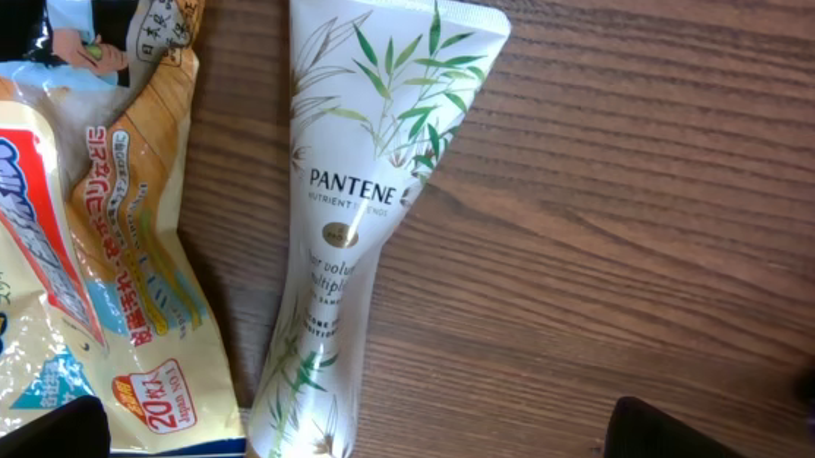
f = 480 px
- Approaching the packet at pixel <35, 81> to sweep it apart from the tube at pixel <394, 49>: come at it from the left or right, in camera terms?
A) right B) left
- A
- If the image were flipped only top to bottom, which side of the packet at pixel <35, 81> would the tube at pixel <394, 49> be on, right or left?
A) right B) left
- A
